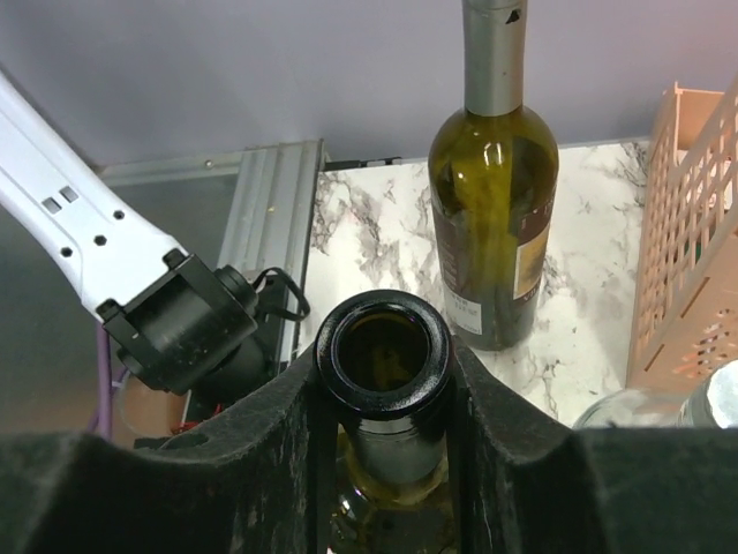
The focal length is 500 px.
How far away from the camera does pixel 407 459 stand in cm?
12.4

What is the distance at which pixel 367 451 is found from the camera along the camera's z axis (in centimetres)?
12.1

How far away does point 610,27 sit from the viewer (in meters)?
0.45

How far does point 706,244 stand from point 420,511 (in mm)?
204

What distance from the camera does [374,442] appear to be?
11.5cm

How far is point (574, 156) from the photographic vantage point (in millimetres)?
513

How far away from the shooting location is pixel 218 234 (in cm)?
54.0

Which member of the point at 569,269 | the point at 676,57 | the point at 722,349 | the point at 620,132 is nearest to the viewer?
the point at 722,349

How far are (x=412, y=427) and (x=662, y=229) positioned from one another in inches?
13.32

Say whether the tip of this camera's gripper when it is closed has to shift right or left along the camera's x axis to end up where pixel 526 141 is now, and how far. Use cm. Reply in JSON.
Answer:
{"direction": "right", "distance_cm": 7.2}

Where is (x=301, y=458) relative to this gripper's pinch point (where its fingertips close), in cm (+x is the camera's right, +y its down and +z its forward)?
(-2.1, 1.5, -5.1)

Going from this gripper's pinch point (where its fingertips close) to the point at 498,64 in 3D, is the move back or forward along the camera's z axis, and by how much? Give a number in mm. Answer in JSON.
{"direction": "forward", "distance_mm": 69}

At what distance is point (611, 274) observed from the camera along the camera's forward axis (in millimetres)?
427

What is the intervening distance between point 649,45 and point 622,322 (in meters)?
0.28

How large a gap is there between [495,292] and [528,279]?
0.077 ft

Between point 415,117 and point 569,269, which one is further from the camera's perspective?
point 415,117

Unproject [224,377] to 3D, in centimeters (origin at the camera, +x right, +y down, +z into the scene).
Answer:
(-10.8, 7.6, 38.5)

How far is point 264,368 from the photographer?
419mm

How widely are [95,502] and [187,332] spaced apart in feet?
0.94

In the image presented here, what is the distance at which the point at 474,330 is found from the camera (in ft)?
1.24

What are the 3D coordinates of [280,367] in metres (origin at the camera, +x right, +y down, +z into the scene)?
(-0.074, 0.078, 0.436)

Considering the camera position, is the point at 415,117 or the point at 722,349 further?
the point at 415,117

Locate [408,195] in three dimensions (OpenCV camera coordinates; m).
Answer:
(0.043, -0.085, 0.526)

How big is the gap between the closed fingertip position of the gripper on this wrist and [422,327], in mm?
37

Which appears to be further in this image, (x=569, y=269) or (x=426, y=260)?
(x=426, y=260)

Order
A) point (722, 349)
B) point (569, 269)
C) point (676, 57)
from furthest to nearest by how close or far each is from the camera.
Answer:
point (676, 57), point (569, 269), point (722, 349)

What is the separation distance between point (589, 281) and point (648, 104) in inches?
9.29
